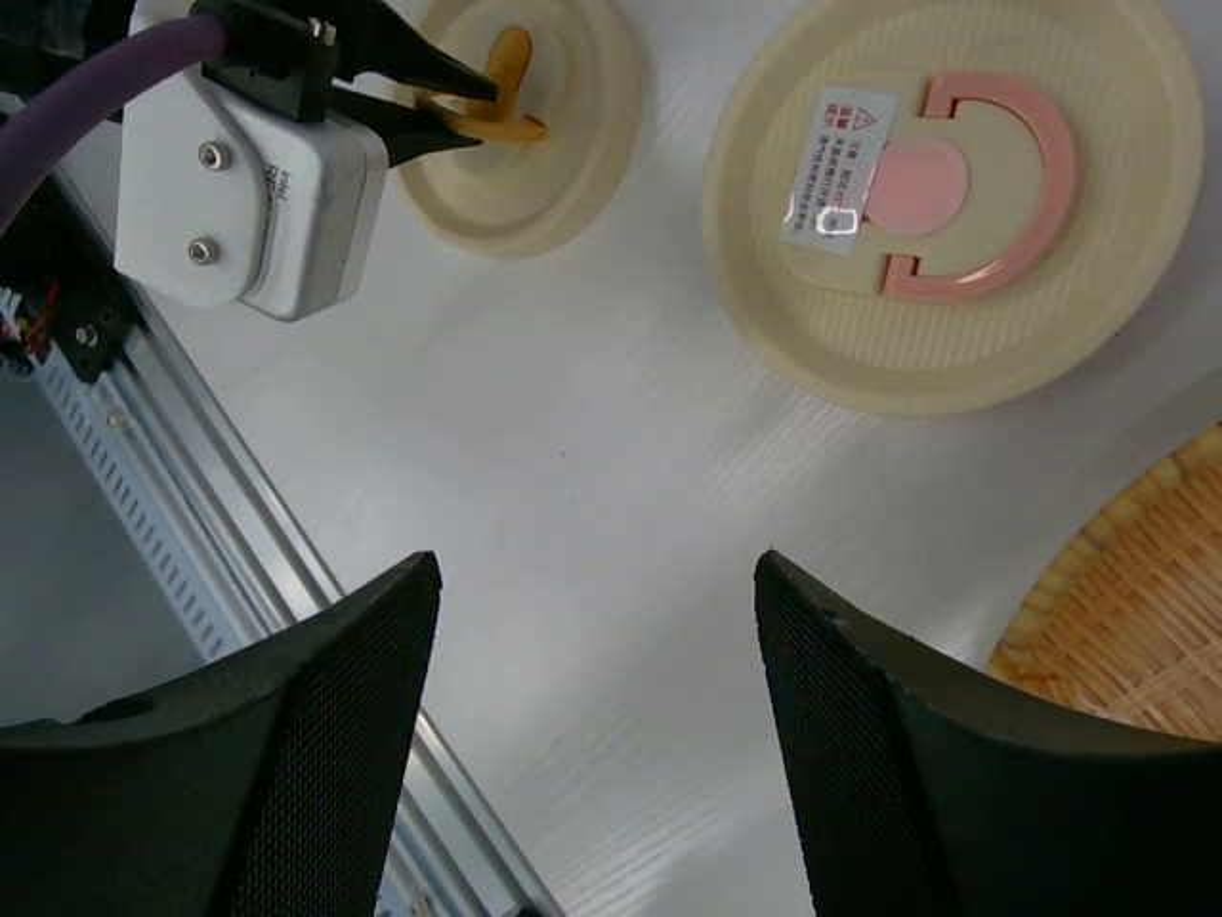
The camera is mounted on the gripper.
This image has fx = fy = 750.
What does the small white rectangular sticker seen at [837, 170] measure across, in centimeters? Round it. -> Approximately 2 centimeters
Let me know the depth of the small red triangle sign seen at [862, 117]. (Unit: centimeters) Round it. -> Approximately 19 centimeters
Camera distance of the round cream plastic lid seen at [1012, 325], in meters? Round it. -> Approximately 0.18 meters
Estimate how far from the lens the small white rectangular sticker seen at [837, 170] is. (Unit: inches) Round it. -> Approximately 8 inches
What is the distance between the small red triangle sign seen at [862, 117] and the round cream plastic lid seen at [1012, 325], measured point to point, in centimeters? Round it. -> Approximately 6 centimeters
